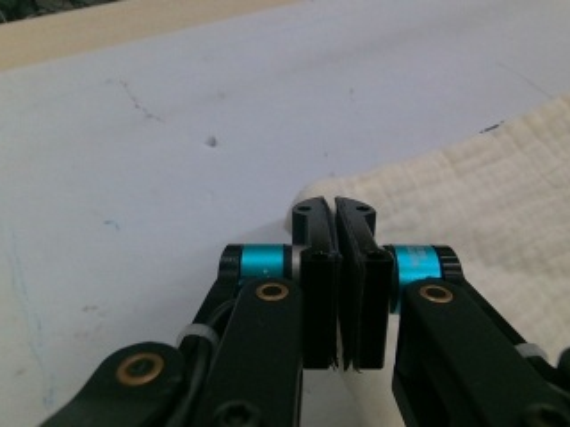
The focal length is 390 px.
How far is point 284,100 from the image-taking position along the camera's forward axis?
20.7 cm

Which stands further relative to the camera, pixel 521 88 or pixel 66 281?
pixel 521 88

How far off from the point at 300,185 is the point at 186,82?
3.57 inches

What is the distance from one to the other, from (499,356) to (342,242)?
0.046 metres

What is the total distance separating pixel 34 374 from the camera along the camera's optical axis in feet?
0.398

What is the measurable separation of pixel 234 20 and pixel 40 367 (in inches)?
8.59

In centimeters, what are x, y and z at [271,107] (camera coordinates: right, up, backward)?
(-0.7, 5.6, -20.3)

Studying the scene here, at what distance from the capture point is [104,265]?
14.5 centimetres

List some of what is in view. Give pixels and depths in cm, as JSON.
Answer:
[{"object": "cloth", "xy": [540, 203], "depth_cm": 18.0}]

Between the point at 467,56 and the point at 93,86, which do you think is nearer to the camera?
the point at 93,86

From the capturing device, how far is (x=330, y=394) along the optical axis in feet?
0.410

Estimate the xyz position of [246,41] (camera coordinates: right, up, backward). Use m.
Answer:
(-0.023, 0.105, -0.235)

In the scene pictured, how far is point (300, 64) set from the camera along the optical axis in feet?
0.743

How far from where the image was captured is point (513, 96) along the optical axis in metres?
0.229

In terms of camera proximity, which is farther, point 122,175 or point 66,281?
point 122,175

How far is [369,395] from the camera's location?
0.125 metres

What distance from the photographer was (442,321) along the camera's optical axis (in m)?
0.060

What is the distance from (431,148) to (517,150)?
4.6cm
